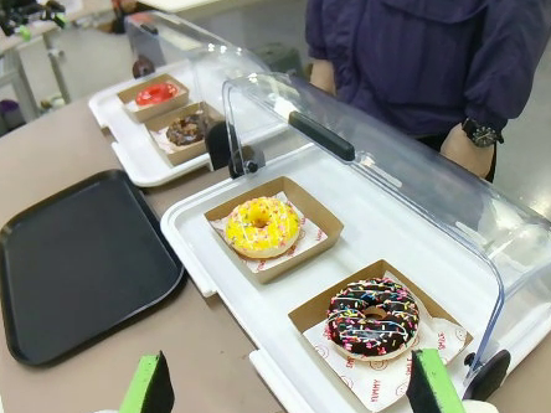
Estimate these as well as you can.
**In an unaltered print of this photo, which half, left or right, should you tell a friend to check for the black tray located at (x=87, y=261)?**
Left

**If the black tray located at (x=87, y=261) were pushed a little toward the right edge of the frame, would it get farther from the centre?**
No

